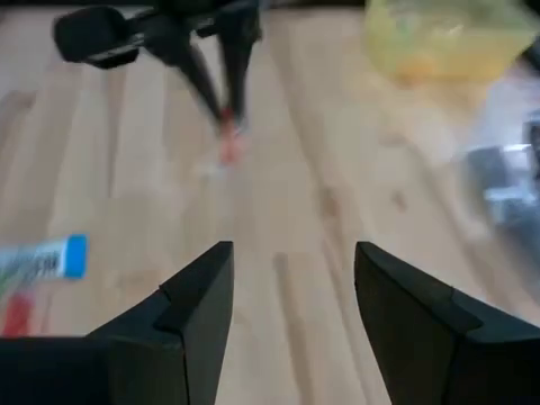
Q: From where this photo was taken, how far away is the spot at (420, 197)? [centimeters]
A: 34.6 cm.
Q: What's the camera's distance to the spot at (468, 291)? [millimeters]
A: 291 mm.
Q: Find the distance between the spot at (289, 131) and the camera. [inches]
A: 15.2 in.
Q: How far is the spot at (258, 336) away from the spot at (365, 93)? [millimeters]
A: 312 mm.
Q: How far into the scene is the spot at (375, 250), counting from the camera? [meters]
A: 0.100 m.
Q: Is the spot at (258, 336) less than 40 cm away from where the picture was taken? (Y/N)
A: Y.
